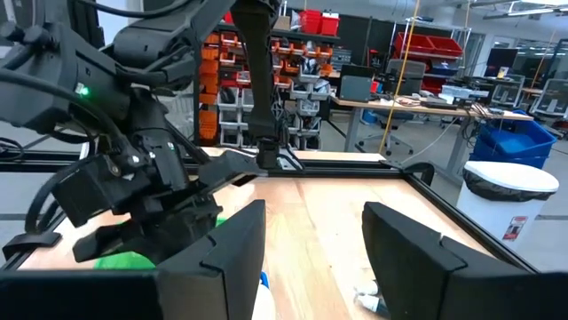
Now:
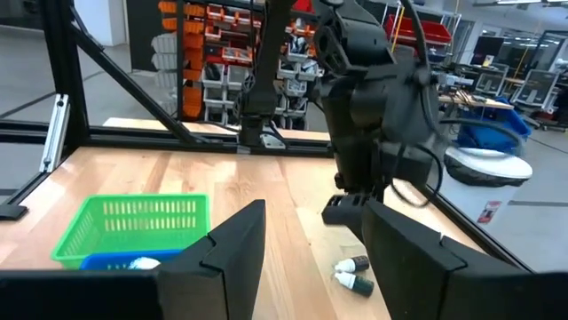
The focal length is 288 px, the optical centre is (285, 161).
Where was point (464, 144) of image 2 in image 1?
[484, 158]
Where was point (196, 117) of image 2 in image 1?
[212, 140]
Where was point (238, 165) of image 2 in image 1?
[256, 188]
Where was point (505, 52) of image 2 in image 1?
[520, 62]
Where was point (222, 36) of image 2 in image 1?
[236, 61]
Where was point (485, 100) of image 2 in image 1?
[503, 112]
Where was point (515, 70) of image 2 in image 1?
[531, 80]
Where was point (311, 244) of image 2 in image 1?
[331, 267]
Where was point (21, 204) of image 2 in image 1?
[55, 230]
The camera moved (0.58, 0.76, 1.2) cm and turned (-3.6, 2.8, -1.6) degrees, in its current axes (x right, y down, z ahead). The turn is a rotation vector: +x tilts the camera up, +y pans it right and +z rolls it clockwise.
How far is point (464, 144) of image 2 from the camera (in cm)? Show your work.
Same point in image 1: (484, 158)
Lens distortion: small
Corrected for the turn = (484, 158) rotated by (3.6, -2.8, 1.6) degrees = (464, 145)
Disparity in y = 145 − 144 = 1 px, too small to triangulate
Estimated depth ≈ 288.3 cm
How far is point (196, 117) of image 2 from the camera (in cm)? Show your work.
Same point in image 1: (212, 140)
Lens distortion: small
Corrected for the turn = (212, 140) rotated by (3.6, -2.8, 1.6) degrees = (197, 119)
Disparity in y = 119 − 117 = 2 px, too small to triangulate
Estimated depth ≈ 259.2 cm
